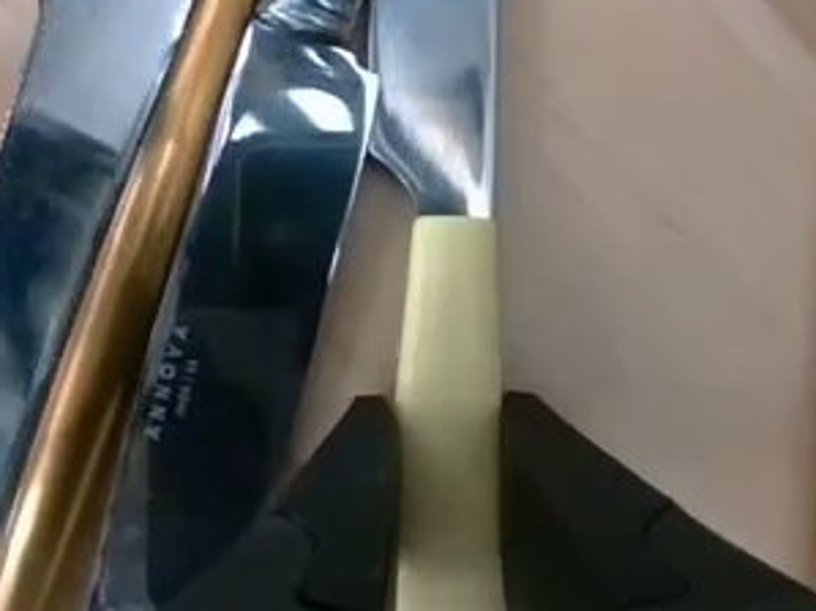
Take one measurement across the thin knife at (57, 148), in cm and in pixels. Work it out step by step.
Actual size ≈ 1.5 cm
Opposite edges: (5, 129), (125, 174)
Size in pixels = √((125 - 5)² + (174 - 129)²) = 128 px
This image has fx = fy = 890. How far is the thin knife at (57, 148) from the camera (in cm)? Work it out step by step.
Distance from the camera = focal length · actual size / size in pixels = 890 · 1.5 / 128 = 10.4 cm
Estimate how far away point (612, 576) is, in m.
0.064
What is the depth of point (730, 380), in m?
0.109
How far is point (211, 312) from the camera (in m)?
0.101
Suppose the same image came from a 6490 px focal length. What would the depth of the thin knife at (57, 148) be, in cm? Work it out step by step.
Distance from the camera = focal length · actual size / size in pixels = 6490 · 1.5 / 128 = 76.1 cm
